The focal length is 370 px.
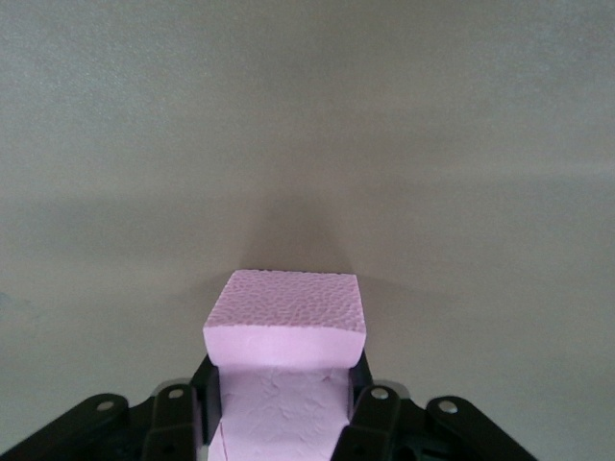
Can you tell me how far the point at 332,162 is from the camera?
0.17m

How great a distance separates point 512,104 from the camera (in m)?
0.16

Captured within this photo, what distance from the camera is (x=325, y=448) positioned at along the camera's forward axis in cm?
14.4

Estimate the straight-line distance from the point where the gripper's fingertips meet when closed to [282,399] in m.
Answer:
0.03

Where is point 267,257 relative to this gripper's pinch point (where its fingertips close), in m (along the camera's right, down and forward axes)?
(-0.011, -0.051, 0.020)

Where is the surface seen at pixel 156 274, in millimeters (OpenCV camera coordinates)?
(-78, 20, 187)

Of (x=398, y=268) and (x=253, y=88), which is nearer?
(x=253, y=88)

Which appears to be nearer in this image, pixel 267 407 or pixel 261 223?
pixel 267 407

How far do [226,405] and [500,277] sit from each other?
0.14 meters

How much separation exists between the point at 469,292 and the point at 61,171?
0.683 feet

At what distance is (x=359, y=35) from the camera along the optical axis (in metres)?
0.16

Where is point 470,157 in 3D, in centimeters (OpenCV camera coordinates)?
(7.3, -3.5, 17.0)

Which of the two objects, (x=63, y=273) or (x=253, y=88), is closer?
(x=253, y=88)

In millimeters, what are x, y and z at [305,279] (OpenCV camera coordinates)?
(-3, 21, 174)

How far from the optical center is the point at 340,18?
15.7 centimetres

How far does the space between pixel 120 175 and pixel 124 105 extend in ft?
0.10

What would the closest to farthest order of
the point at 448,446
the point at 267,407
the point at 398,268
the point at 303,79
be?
the point at 448,446 → the point at 267,407 → the point at 303,79 → the point at 398,268

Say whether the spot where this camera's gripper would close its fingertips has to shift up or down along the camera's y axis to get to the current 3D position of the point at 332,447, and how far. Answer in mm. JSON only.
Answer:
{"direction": "down", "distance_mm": 21}

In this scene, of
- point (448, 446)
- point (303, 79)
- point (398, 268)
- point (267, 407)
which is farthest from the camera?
point (398, 268)

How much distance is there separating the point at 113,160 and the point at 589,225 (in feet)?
0.75

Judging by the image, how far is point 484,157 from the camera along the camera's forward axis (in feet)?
0.56

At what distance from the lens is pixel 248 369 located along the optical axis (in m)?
0.14

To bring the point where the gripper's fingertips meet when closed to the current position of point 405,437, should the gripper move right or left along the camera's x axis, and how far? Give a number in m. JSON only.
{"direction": "right", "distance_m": 0.037}

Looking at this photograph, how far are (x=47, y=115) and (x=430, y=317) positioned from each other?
208 millimetres

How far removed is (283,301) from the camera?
15.1cm

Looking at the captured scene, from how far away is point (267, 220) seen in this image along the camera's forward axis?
0.589 ft

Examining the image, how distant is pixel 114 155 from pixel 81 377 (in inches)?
4.98
